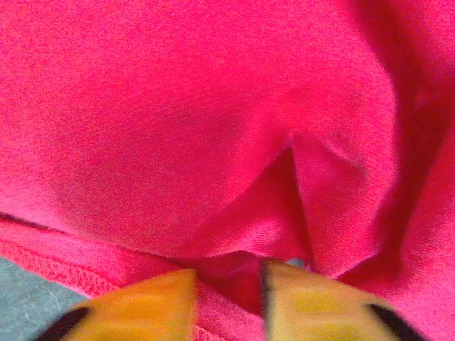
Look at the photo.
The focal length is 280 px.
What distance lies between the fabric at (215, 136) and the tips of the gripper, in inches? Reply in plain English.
The Euclidean distance from the gripper fingertips to the fabric at (215, 136) is 2 in.
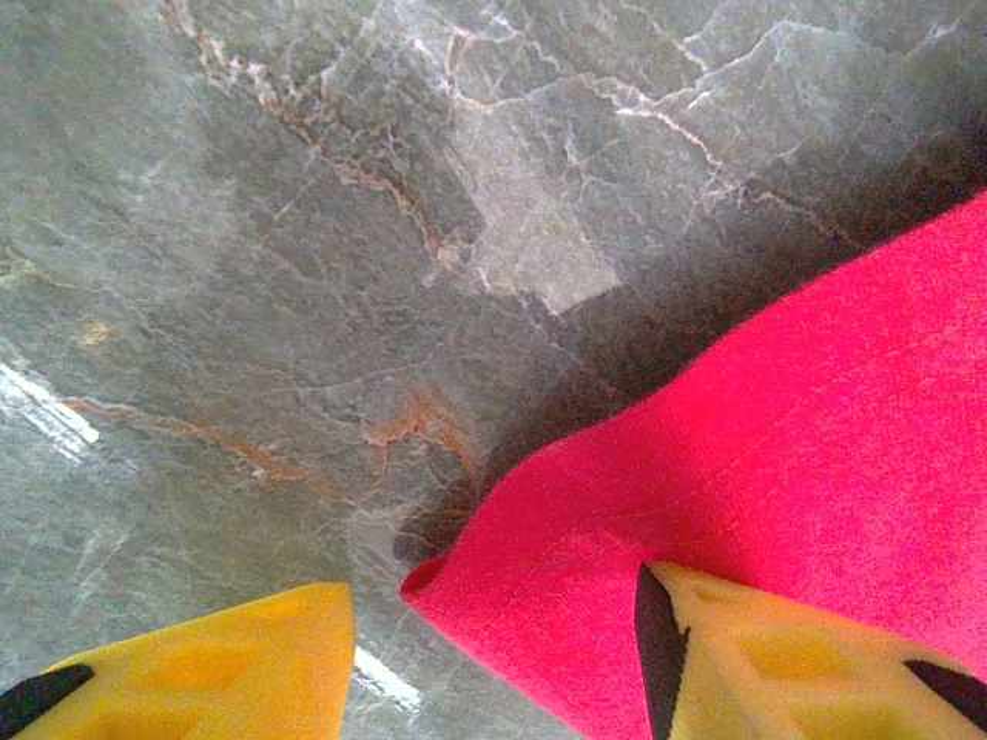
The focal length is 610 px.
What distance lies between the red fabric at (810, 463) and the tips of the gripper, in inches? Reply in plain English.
The Euclidean distance from the gripper fingertips to the red fabric at (810, 463) is 2 in.
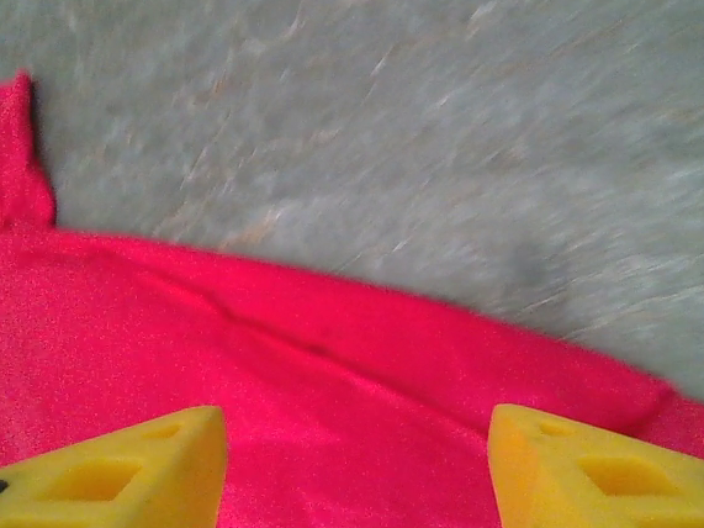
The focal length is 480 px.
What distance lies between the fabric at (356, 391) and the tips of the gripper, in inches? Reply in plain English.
The Euclidean distance from the gripper fingertips to the fabric at (356, 391) is 5 in.
